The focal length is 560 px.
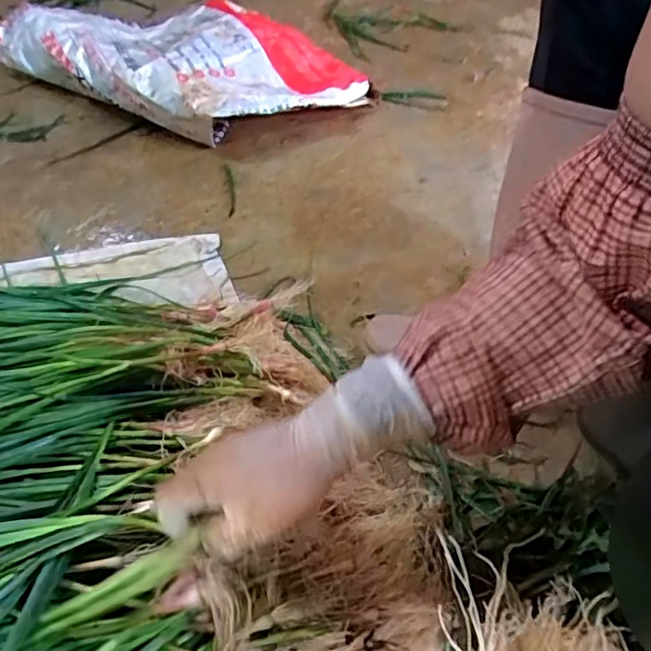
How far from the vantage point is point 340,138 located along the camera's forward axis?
41.67 inches

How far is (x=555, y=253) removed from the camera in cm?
33.2

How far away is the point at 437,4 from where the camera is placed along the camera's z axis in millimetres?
1573

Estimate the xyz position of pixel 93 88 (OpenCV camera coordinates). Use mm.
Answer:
(-410, -418, 995)

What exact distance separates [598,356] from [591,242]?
65mm

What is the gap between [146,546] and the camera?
41.6 cm

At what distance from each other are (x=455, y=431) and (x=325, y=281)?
0.45 meters

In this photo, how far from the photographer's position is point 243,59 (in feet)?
3.36

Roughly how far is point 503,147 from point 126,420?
2.668 feet

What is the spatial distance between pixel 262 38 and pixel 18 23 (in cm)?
45.2

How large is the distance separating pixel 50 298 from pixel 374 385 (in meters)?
0.46

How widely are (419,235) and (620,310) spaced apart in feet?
1.82

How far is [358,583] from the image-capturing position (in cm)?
44.3

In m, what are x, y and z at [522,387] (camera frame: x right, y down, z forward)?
(0.120, 0.037, 0.341)

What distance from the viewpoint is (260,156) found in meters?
1.01

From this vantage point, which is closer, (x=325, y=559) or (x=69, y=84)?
(x=325, y=559)

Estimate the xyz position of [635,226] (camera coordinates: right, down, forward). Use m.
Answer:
(0.154, -0.049, 0.280)

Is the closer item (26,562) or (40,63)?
(26,562)

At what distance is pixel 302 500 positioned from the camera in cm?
33.3

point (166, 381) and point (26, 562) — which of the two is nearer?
point (26, 562)

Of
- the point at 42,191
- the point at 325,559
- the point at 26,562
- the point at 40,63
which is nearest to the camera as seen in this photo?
the point at 26,562

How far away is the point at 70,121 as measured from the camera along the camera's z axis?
1075 millimetres

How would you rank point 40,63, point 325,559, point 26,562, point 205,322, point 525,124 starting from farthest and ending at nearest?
point 40,63
point 205,322
point 525,124
point 325,559
point 26,562
